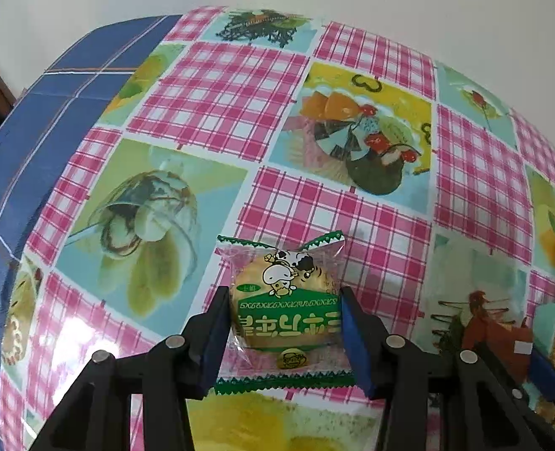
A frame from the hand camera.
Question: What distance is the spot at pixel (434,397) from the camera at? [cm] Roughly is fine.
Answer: I'd estimate 11 centimeters.

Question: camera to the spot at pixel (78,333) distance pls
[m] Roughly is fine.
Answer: It's roughly 0.12 meters from the lens.

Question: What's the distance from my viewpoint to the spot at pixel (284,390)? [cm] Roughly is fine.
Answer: Somewhere near 12 centimeters.

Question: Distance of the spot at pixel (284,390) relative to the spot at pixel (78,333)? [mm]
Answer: 136 millimeters or so.

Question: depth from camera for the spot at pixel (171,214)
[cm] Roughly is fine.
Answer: The spot at pixel (171,214) sits about 15 centimeters away.

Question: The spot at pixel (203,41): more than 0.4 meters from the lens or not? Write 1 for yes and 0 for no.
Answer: 0

